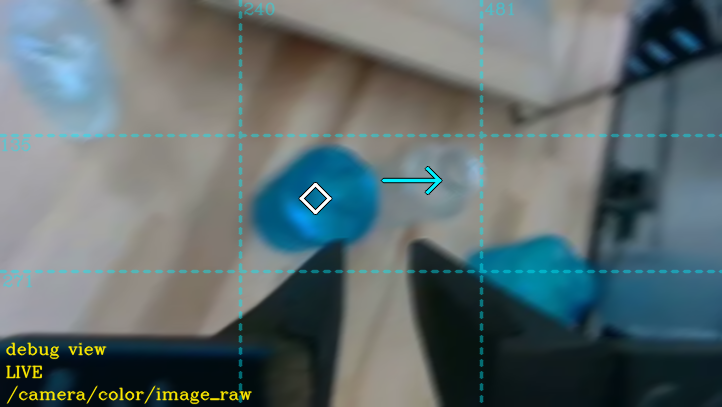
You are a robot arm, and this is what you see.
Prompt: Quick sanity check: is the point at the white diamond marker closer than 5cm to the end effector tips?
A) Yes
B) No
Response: B

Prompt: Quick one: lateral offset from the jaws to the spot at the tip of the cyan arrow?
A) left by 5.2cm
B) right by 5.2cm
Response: B

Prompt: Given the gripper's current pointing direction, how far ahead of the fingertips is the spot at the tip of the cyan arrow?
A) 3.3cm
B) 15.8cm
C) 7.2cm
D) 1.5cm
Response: B

